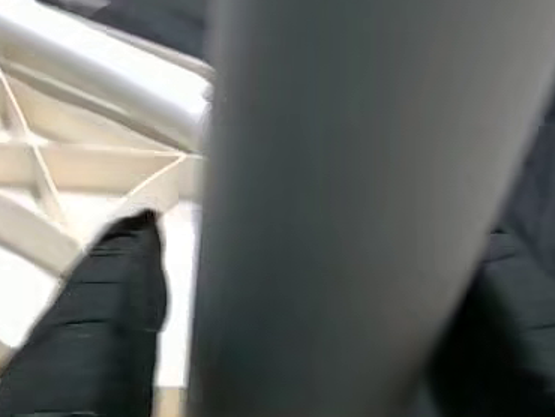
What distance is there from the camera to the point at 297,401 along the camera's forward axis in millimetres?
76

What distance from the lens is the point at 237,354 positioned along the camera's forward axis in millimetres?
76

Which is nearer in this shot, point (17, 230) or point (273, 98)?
point (273, 98)

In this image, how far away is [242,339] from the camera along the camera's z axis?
0.243 ft

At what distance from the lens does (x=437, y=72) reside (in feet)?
0.182

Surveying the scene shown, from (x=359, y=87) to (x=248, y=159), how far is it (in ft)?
0.045

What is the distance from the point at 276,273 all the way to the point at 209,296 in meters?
0.012

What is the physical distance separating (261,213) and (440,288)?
0.022m

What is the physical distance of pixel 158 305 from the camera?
0.290ft

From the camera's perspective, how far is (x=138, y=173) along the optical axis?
0.371 meters

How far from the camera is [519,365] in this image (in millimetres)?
66

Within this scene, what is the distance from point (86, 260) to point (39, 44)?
1.254ft

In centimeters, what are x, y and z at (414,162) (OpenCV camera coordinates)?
(1.3, -0.4, 5.9)

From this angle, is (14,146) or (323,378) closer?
(323,378)

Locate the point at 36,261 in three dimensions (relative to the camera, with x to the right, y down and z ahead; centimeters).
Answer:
(-12.8, 2.8, 31.5)

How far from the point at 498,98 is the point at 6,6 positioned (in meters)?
0.460

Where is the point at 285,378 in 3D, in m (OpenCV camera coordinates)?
(0.001, 0.020, 0.074)

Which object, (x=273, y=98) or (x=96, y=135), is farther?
(x=96, y=135)

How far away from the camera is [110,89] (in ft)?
1.299

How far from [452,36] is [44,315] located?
53 mm

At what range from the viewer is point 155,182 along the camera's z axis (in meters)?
0.359
